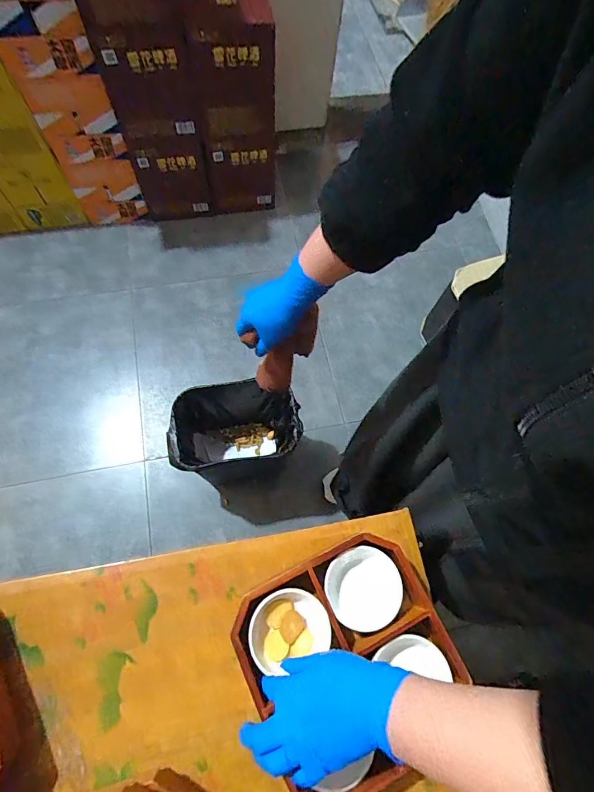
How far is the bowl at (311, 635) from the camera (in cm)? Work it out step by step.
Edges: (284, 588), (284, 675)
True size ~ 9.6 cm
Size in pixels = 675 - 588 = 87 px
Focal length ~ 400 px
Distance = focal length * true size / size in pixels = 400 * 9.6 / 87 = 44.1 cm
